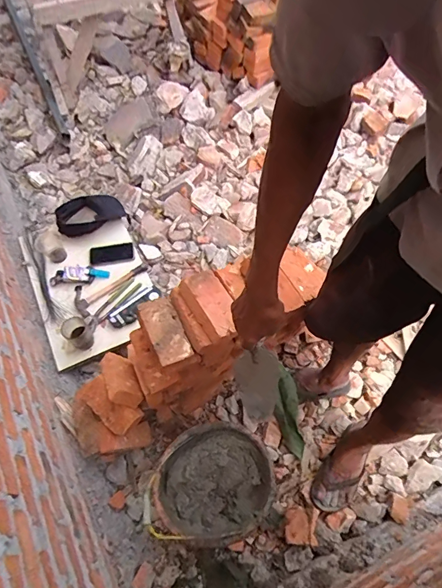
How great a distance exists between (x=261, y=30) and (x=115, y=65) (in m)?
0.654

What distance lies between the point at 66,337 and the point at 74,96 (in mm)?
1109

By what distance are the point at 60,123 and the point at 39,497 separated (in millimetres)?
1398

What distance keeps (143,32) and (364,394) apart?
1852 mm

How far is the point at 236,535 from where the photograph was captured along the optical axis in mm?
816

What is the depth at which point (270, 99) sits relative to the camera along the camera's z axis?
5.596 ft

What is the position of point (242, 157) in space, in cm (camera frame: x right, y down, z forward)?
(8.8, -54.3, 163.2)

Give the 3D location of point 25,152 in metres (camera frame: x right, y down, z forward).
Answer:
(-0.773, -0.555, 1.604)

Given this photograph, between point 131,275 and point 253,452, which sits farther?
point 131,275

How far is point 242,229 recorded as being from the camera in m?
1.432

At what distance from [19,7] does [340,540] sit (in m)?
2.395

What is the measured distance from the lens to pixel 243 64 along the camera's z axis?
1645mm

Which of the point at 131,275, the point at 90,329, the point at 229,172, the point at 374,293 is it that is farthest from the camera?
the point at 229,172

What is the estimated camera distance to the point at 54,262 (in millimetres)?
1276

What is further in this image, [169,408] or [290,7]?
[169,408]

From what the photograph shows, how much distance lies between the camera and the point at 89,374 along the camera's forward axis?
1207 mm

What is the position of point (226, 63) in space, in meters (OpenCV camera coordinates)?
(0.023, -0.938, 1.698)

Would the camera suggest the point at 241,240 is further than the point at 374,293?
Yes

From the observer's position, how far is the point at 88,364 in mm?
1178

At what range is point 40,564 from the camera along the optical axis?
625 millimetres

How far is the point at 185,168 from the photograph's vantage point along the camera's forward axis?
1594 millimetres

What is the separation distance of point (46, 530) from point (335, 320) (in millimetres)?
699

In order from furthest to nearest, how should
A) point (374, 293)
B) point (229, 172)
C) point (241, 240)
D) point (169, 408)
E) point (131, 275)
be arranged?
point (229, 172) → point (241, 240) → point (131, 275) → point (169, 408) → point (374, 293)
